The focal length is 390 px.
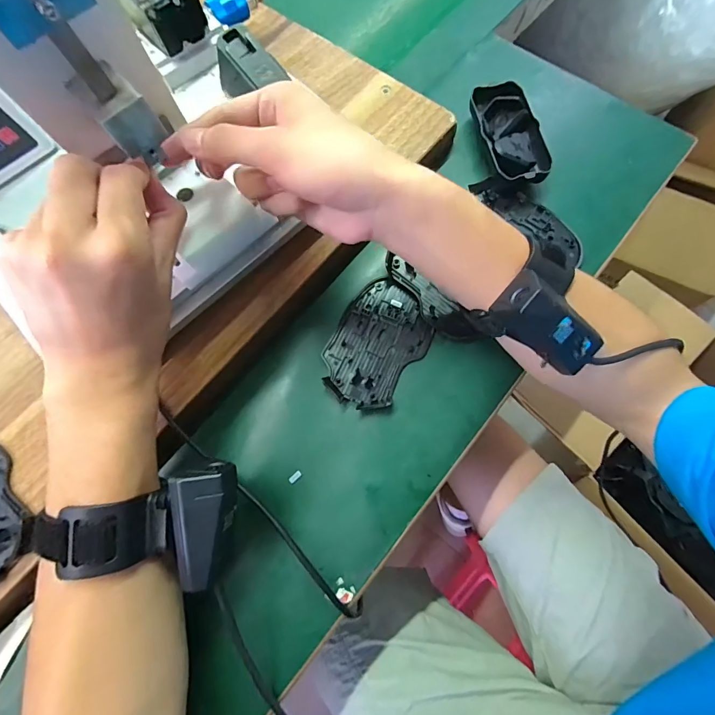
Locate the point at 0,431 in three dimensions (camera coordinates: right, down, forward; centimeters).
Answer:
(-26.5, 5.4, 30.6)

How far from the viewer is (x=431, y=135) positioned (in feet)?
1.136

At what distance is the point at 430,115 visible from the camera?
35.2 centimetres

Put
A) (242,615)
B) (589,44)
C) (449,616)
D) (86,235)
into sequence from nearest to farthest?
1. (86,235)
2. (242,615)
3. (449,616)
4. (589,44)

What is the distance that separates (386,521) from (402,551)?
2.471 feet

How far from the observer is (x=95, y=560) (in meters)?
0.210

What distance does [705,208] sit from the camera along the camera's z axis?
2.954 ft

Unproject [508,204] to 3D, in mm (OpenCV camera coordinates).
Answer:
(142, -143, 352)

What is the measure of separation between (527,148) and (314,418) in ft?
1.022

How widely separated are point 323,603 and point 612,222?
16.03 inches

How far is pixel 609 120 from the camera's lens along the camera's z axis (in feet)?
1.243

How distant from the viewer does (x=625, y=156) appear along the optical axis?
0.368 metres

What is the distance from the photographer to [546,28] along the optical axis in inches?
35.55

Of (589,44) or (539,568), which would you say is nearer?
(539,568)

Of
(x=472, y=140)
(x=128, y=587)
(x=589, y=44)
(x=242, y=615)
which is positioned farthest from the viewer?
(x=589, y=44)

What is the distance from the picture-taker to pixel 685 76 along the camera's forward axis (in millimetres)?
767

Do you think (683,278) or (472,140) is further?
(683,278)

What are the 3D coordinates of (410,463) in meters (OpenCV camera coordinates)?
(0.043, 0.082, 0.304)

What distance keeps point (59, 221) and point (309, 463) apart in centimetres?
21.5

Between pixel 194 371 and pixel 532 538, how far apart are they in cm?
38.9

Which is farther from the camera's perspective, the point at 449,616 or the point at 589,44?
the point at 589,44

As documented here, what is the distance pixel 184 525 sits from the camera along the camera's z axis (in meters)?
0.230

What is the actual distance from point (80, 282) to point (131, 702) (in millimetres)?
212
